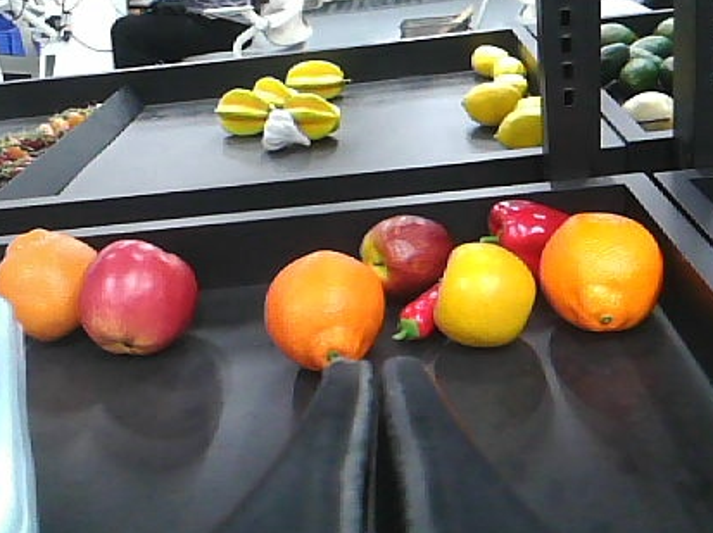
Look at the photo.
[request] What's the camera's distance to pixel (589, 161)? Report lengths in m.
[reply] 0.798 m
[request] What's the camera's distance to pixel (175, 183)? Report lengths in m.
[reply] 1.132 m
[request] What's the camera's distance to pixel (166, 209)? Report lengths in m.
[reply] 0.907 m
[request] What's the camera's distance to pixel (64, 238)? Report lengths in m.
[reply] 0.761 m
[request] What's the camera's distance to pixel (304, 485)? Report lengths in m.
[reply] 0.084 m
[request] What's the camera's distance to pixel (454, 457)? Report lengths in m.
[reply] 0.090 m
